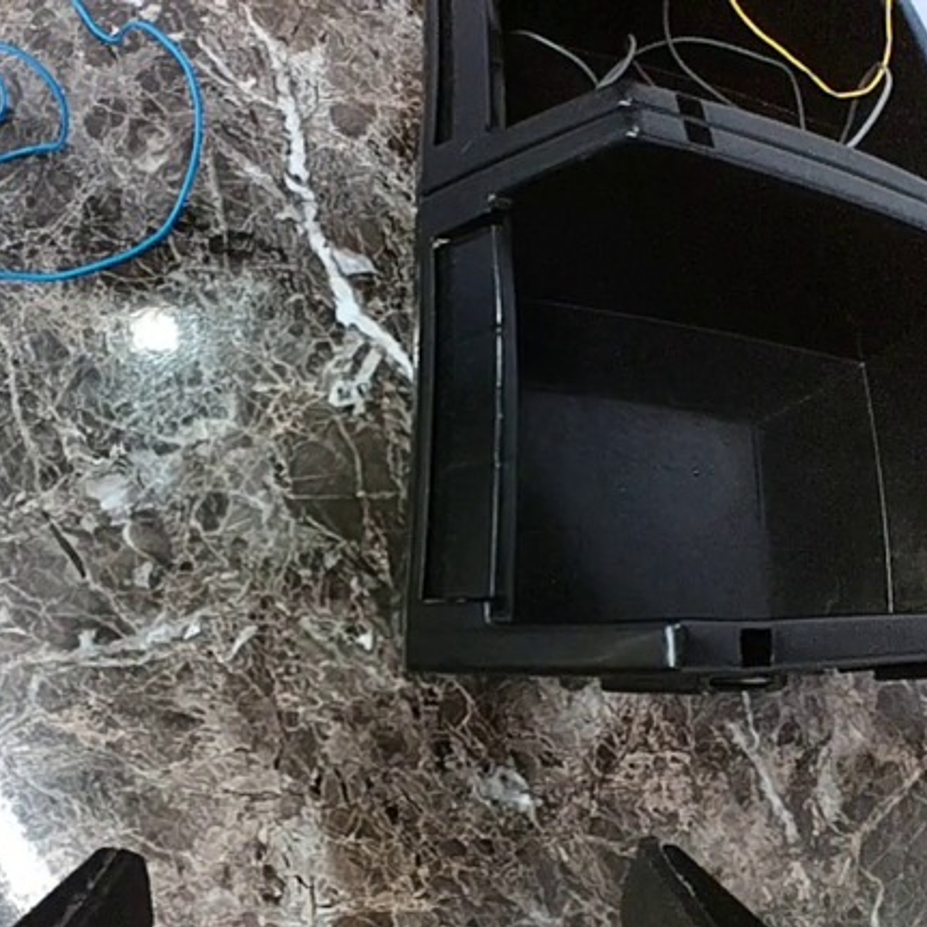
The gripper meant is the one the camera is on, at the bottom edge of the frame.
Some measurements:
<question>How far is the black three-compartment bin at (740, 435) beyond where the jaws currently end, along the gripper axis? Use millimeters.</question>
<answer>~140 millimetres</answer>
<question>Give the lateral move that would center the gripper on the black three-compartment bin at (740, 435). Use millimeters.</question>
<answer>110 millimetres to the right</answer>
